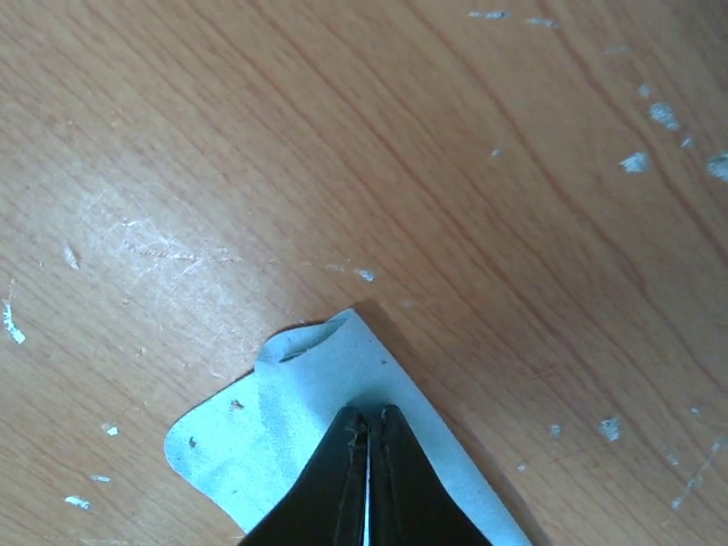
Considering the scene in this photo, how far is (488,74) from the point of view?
0.262 feet

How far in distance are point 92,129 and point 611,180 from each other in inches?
3.99

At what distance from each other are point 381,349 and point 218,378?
0.039m

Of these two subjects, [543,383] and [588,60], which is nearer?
[588,60]

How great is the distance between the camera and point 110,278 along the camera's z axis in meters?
0.096

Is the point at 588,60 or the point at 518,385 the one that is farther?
the point at 518,385

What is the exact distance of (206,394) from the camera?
104 millimetres

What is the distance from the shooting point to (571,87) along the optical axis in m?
0.080

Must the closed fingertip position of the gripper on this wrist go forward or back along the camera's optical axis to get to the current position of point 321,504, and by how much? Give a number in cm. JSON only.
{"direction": "back", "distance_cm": 3.9}

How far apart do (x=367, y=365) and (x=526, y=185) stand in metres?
0.048

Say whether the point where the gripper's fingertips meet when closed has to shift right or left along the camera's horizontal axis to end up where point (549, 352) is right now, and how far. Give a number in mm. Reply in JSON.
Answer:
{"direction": "right", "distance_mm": 39}

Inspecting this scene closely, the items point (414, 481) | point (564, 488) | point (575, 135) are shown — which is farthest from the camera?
point (564, 488)

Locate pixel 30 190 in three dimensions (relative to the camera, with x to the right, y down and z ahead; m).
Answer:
(-0.069, -0.017, 0.091)

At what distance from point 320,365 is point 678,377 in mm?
78

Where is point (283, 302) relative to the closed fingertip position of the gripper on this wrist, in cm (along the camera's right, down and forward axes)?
(-1.9, -2.6, 0.0)

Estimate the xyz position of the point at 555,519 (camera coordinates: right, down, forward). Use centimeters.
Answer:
(4.8, 6.2, 11.0)

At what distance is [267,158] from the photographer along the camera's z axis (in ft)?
0.285

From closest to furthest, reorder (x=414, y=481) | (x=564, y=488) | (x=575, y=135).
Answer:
(x=414, y=481) → (x=575, y=135) → (x=564, y=488)

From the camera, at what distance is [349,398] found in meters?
0.096

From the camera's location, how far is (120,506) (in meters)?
0.117

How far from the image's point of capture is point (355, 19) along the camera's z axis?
0.078m

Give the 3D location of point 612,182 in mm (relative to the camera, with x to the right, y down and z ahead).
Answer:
(48, -17, 85)

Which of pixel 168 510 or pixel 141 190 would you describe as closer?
pixel 141 190

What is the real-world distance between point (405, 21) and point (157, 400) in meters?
0.098

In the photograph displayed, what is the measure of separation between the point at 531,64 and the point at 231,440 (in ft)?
0.339

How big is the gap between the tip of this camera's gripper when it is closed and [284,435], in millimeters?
22

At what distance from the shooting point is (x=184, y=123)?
0.281 ft
